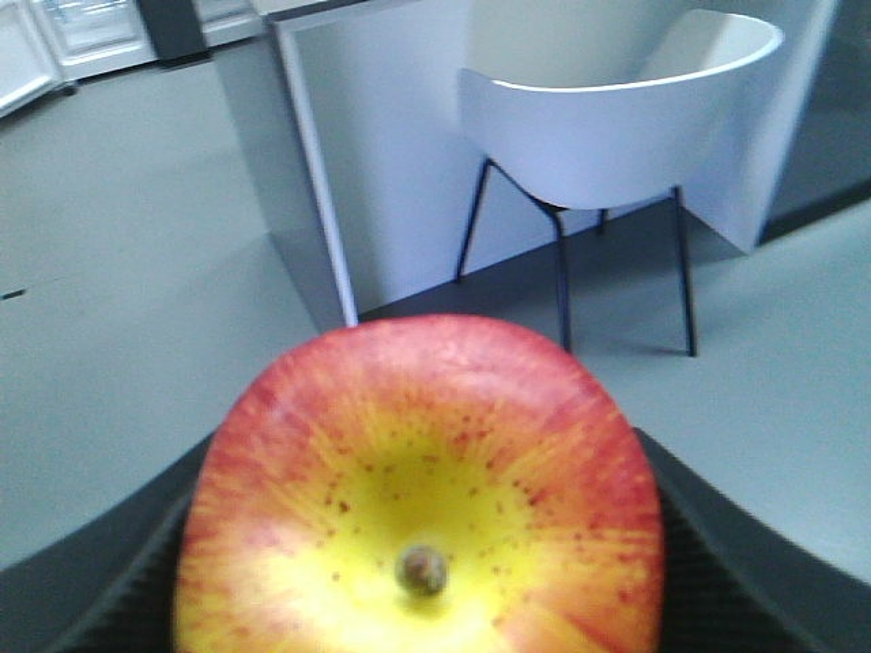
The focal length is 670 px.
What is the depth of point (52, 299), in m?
1.918
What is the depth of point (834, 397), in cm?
152.4
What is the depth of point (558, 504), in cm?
8.9
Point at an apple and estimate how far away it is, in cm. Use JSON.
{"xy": [423, 490], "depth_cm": 9.0}
